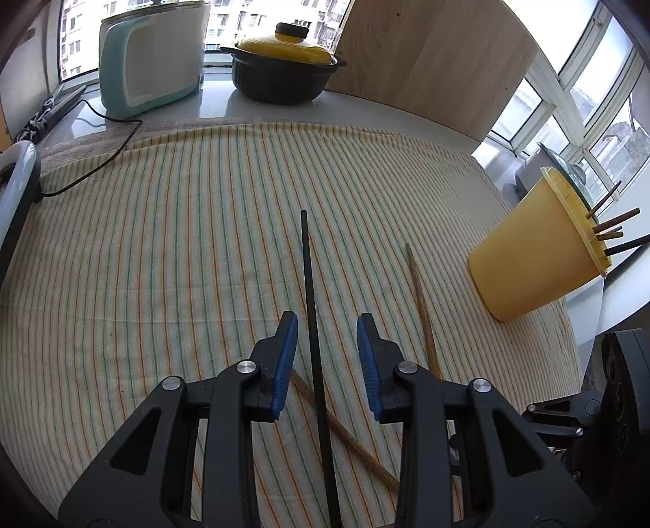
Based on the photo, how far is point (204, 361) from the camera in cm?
12.4

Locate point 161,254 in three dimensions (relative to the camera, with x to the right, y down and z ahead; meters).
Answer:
(-0.114, -0.001, 0.147)

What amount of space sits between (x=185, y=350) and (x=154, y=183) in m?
0.144

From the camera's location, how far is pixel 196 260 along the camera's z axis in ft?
0.507

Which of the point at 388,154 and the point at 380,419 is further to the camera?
the point at 388,154

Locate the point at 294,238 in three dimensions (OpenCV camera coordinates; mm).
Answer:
(-24, -14, 191)

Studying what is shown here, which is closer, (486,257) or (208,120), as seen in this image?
(486,257)

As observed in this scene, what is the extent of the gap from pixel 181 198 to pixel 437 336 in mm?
238

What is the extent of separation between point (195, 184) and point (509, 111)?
1084mm

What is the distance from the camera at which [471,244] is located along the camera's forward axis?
10.60 inches

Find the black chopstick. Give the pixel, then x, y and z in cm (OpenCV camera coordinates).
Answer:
(314, 324), at (-0.7, 4.4, 15.9)

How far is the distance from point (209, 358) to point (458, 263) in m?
0.244

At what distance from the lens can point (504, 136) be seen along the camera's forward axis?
784 millimetres

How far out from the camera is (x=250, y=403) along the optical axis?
0.213 ft

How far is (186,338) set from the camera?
127 millimetres

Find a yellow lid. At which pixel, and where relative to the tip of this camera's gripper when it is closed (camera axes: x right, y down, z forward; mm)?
(284,48), offset (-55, -310, 114)

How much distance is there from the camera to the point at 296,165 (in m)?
0.238

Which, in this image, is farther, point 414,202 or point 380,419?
point 414,202

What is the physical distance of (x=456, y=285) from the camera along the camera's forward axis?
22.4 centimetres
